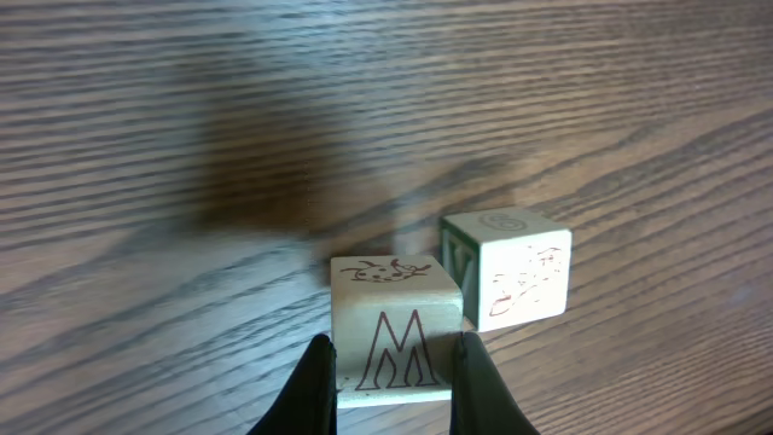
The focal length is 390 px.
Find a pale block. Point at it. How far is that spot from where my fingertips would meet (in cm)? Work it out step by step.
Where the fingertips would meet: at (384, 357), depth ≈ 9.5 cm
Pale block: at (399, 315), depth ≈ 9.0 cm
Ahead = object depth − fingertip depth = 9.0 − 9.5 = -0.5 cm
Right of the fingertips ≈ 0.4 cm
Down from the fingertips ≈ -1.1 cm
Straight-line distance = √(ahead² + right² + down²) = √((-0.5)² + 0.4² + (-1.1)²) = 1.3 cm
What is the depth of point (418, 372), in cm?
9.3
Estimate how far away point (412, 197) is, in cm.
13.3
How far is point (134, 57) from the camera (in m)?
0.10
